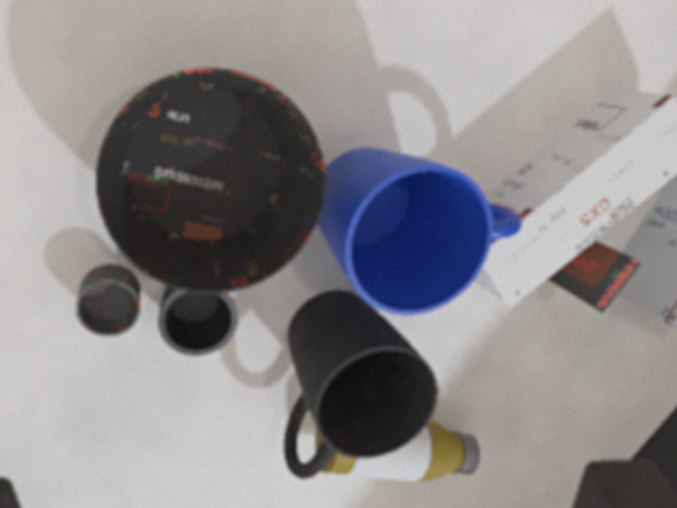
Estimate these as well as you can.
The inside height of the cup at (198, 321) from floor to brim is 3.2 centimetres.
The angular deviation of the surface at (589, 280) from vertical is 0 deg.
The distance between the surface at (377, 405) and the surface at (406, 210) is 12.5 centimetres.
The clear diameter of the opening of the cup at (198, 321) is 3.9 centimetres.
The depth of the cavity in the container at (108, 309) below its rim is 1.9 centimetres.
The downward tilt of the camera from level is 63 deg.
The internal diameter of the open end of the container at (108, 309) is 3.2 centimetres.
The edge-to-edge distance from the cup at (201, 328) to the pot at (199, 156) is 0.8 centimetres.
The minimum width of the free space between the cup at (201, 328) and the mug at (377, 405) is 4.0 centimetres.
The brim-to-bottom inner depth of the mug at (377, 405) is 8.4 centimetres.
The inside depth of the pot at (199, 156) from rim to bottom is 5.1 centimetres.
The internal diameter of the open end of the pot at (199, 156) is 10.8 centimetres.
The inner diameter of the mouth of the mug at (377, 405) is 6.8 centimetres.
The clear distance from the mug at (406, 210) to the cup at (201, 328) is 6.3 centimetres.
